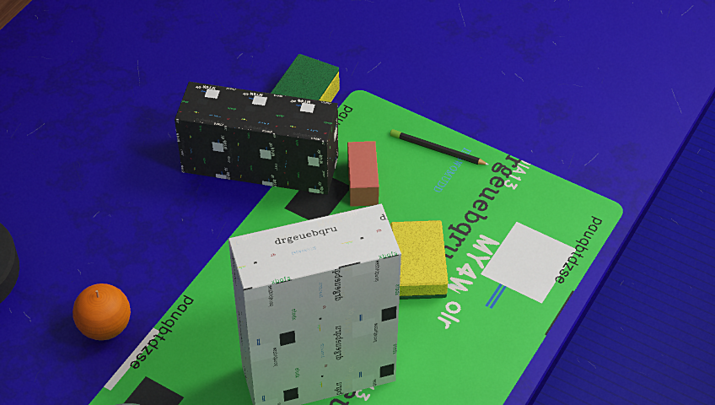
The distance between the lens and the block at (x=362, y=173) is 167 cm.
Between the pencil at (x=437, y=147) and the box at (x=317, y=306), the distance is 41 cm.
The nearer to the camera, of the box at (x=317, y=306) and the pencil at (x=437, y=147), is the box.
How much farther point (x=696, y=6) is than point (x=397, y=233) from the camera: 28 cm.
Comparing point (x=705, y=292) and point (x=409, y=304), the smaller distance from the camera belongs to point (x=409, y=304).
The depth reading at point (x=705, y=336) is 236 cm.
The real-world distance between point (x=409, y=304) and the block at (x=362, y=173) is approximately 17 cm.
